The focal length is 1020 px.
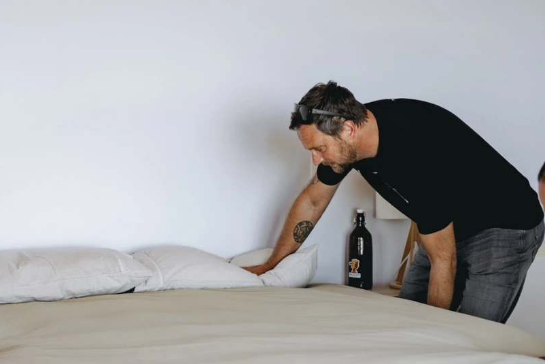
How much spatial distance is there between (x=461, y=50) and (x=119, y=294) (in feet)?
6.26

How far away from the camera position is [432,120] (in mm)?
3109

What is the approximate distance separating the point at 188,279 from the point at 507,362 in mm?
1505

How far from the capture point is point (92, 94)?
3.84 m

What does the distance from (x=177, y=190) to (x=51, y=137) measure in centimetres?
52

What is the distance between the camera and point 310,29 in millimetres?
4141

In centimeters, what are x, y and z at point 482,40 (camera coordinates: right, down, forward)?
(89, -60, 441)

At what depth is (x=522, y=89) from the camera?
4.48m

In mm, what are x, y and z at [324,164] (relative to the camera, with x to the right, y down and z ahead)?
(171, -55, 3369)

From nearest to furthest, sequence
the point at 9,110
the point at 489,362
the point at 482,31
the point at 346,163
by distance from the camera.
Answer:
the point at 489,362
the point at 346,163
the point at 9,110
the point at 482,31

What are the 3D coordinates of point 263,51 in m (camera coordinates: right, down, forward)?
(-0.04, -0.51, 4.06)

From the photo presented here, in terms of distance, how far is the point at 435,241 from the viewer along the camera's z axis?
302 cm

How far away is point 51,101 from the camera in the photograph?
12.4 ft

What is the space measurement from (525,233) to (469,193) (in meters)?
0.21

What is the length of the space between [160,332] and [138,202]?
1.41 m

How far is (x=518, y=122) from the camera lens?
4470 mm

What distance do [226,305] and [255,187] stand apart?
42.8 inches

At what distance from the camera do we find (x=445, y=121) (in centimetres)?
312

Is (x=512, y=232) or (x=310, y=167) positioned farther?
(x=310, y=167)

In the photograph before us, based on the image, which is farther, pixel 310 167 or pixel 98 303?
pixel 310 167

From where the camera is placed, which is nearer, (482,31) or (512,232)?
(512,232)

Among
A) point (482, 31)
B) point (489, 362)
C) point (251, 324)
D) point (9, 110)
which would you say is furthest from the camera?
point (482, 31)

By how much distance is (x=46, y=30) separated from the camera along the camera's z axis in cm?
379
